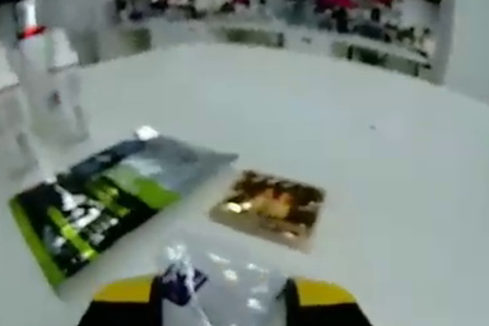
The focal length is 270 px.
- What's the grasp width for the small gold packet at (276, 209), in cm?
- 6.2 cm
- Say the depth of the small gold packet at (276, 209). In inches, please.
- 6.9 in
